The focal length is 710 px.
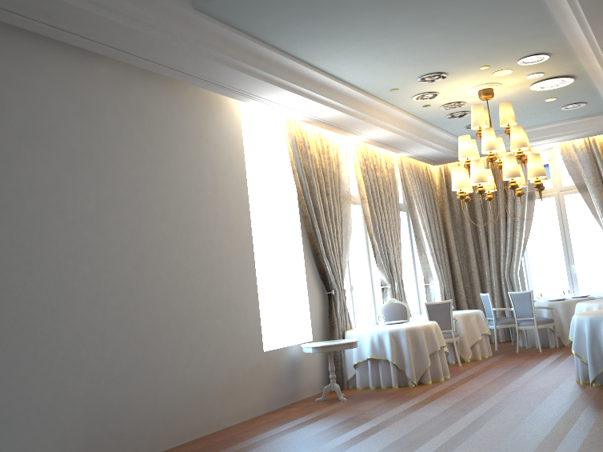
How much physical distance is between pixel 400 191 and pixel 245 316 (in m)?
7.19

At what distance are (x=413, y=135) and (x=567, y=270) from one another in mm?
5040

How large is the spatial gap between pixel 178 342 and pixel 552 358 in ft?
22.3

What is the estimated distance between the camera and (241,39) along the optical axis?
25.2 feet

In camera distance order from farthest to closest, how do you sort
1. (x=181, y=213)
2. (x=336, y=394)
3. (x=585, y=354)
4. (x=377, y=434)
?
(x=336, y=394), (x=585, y=354), (x=181, y=213), (x=377, y=434)

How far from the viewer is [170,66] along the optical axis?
7.64 meters

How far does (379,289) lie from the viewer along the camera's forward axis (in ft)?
43.2

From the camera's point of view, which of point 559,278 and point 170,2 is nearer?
point 170,2

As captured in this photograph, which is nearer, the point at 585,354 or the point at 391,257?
the point at 585,354

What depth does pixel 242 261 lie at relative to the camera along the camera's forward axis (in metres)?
9.24

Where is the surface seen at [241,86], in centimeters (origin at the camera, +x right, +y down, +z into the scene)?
(-75, -172, 869)

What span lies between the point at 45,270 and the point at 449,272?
36.2 feet

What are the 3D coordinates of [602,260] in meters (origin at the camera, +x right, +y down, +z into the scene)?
(8.81, 1.00, 20.98)

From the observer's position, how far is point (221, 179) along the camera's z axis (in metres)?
9.06

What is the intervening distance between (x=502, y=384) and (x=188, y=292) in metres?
4.42

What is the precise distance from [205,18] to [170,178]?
1995 millimetres

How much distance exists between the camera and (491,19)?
8049 millimetres

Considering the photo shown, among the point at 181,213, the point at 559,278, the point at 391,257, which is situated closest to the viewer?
the point at 181,213

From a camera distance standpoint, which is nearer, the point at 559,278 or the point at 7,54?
the point at 7,54

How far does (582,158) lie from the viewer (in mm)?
14868

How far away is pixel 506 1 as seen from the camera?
24.7 feet

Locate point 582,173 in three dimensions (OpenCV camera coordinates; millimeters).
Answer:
(5848, -1102, 14827)

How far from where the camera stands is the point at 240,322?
9.00 meters
